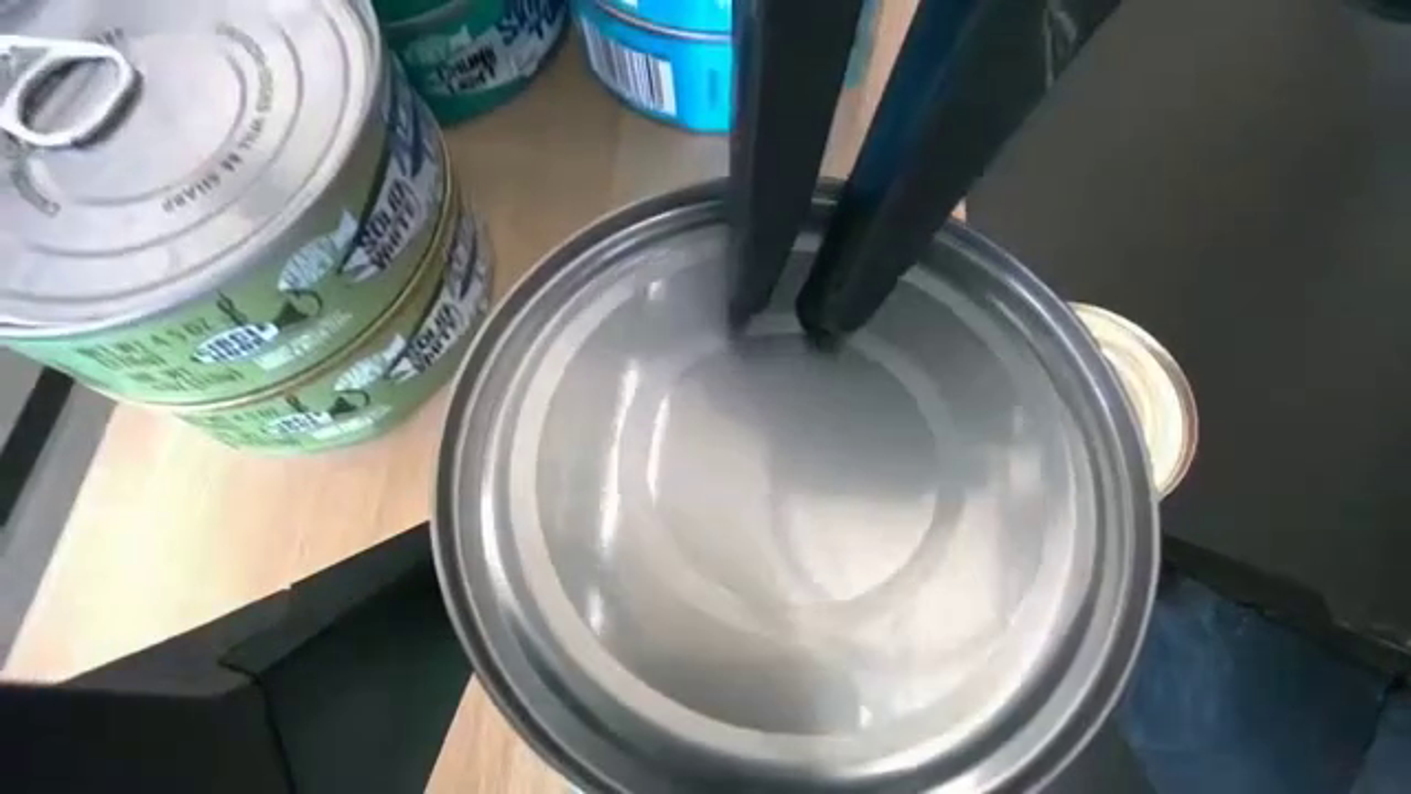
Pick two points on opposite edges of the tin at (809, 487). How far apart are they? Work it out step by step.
True span: about 9.1 cm
Opposite edges: (437, 487), (1151, 487)
Span in the image = 1151 - 437 = 714 px
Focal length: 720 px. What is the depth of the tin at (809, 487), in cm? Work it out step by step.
Distance from the camera = focal length * true span / span in the image = 720 * 9.1 / 714 = 9.2 cm
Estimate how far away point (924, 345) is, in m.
0.102
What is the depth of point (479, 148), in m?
0.188
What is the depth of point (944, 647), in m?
0.090
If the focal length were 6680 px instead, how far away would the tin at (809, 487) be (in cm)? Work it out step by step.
Distance from the camera = focal length * true span / span in the image = 6680 * 9.1 / 714 = 85.1 cm
